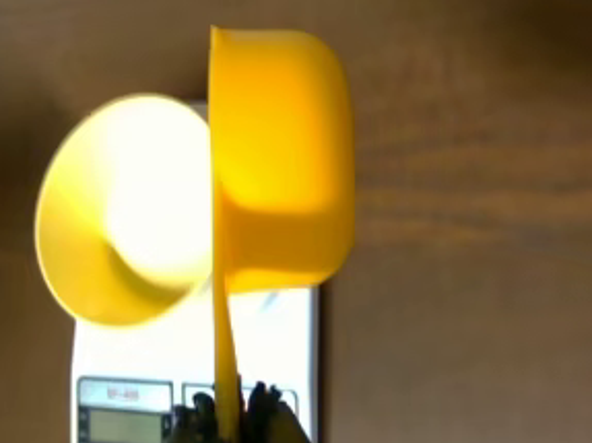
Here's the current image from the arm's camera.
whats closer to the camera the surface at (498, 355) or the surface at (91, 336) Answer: the surface at (498, 355)
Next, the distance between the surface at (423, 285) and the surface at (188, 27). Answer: 230 mm
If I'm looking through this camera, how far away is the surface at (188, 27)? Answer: 440 mm
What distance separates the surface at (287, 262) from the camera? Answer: 108 mm
